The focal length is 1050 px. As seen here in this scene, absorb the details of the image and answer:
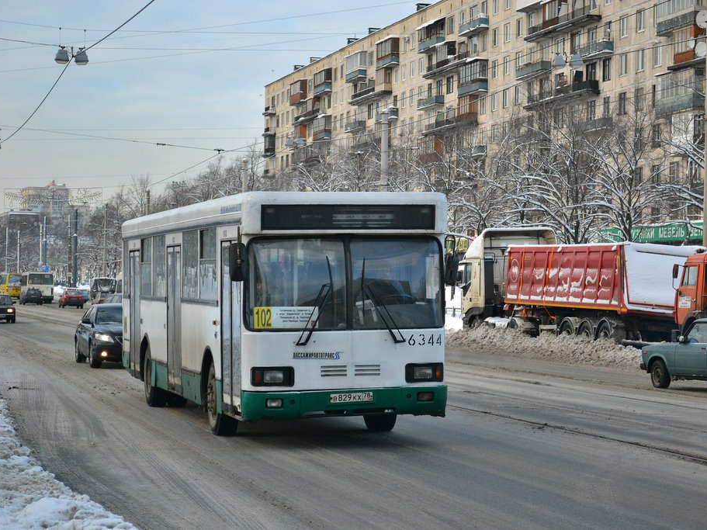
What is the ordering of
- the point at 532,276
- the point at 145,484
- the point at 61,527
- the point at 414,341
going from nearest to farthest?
the point at 61,527
the point at 145,484
the point at 414,341
the point at 532,276

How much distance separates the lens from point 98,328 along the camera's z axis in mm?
22935

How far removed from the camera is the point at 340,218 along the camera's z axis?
1077 cm

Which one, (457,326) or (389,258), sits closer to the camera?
(389,258)

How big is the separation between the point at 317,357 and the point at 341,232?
1309 mm

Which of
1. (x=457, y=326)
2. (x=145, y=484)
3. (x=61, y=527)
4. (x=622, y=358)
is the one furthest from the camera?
(x=457, y=326)

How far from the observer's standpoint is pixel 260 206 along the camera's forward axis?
34.7 feet

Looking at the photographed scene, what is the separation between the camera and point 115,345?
74.1 ft

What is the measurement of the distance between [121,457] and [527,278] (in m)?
23.7

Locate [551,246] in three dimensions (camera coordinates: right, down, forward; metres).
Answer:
(5.91, -0.56, 31.25)

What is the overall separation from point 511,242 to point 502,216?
15642mm

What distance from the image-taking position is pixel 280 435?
1172 centimetres

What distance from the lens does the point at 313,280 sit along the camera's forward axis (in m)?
10.7

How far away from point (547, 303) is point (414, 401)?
21.0 metres

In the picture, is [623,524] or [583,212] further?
[583,212]

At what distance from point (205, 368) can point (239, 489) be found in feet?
11.6

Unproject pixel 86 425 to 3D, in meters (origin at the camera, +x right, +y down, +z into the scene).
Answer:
(-3.22, 1.94, 12.61)

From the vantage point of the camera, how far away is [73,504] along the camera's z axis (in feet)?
23.5

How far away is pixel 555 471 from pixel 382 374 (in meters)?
2.21

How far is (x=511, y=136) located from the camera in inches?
1987

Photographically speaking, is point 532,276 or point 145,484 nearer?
point 145,484

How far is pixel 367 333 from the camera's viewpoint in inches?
420

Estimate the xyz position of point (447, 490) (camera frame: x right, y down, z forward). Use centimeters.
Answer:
(75, 180, 832)
